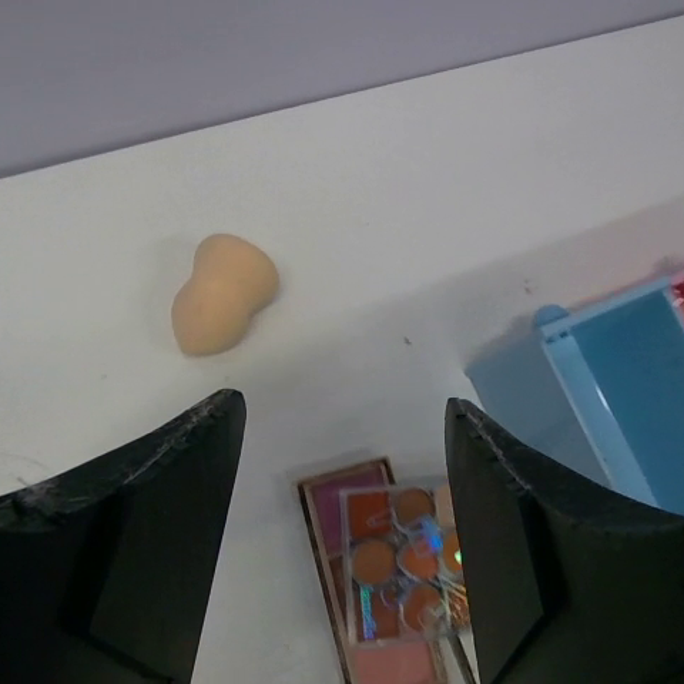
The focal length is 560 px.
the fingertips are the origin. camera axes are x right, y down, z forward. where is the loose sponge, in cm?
(-5.2, -4.0, 8.6)
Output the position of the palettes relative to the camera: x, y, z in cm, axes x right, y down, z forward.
(1.3, 9.6, 24.0)
